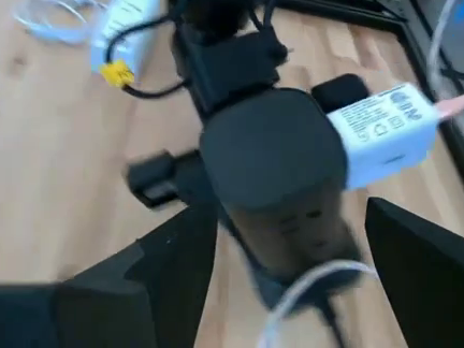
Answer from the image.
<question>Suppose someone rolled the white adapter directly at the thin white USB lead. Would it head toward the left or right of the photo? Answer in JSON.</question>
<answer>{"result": "left"}</answer>
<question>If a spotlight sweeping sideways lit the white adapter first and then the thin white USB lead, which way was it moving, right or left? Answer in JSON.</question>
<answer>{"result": "left"}</answer>
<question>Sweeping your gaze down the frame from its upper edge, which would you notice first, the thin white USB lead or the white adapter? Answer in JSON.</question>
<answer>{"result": "the white adapter"}</answer>
